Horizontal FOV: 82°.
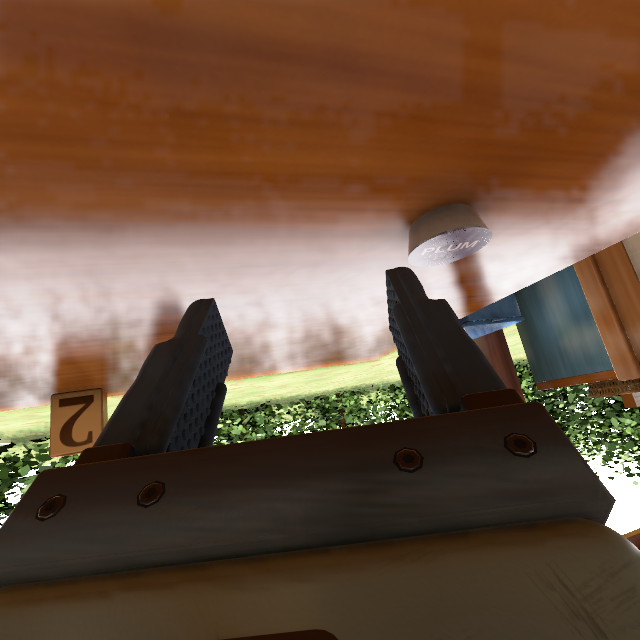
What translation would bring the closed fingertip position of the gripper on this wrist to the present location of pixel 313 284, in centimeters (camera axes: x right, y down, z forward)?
(0.2, -2.3, 11.1)

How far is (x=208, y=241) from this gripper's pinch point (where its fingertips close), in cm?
6.7

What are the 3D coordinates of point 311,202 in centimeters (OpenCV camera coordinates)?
(-0.4, -5.3, 16.5)

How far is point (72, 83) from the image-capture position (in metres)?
0.095

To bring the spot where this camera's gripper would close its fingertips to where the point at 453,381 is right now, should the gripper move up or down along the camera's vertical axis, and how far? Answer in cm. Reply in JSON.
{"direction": "down", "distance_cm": 1.7}

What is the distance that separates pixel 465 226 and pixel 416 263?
39mm

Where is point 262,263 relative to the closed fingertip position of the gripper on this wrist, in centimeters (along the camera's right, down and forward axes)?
(-2.8, -3.0, 6.3)

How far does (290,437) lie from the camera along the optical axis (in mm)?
67

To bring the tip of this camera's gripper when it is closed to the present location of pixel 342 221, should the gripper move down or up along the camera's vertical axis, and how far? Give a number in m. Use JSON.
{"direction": "up", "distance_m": 0.047}

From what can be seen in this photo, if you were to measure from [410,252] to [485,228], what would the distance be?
38 mm

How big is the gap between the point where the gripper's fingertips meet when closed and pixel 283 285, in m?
0.106

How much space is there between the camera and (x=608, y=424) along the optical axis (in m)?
13.138

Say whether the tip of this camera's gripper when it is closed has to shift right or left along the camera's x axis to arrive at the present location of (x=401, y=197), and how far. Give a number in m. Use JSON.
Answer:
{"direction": "right", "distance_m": 0.045}

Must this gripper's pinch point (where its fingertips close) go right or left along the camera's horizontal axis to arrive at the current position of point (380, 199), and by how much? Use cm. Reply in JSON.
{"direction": "right", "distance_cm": 3.5}

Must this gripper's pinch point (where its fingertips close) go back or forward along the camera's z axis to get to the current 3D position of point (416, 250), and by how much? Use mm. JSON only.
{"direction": "forward", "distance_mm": 41}

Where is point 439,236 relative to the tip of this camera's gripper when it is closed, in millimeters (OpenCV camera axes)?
(66, -39, 30)

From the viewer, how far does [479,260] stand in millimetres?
278

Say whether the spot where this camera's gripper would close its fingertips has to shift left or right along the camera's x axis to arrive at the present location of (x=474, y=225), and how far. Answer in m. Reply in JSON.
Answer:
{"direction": "right", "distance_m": 0.083}

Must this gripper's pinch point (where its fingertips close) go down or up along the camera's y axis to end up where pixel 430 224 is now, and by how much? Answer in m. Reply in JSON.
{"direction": "up", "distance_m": 0.046}

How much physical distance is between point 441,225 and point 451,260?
41 millimetres
